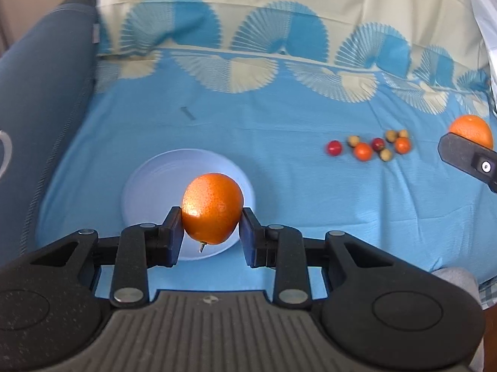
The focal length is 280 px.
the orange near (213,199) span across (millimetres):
29
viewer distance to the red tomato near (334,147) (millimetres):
498
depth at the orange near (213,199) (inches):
5.2
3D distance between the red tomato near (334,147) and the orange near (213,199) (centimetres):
43.4
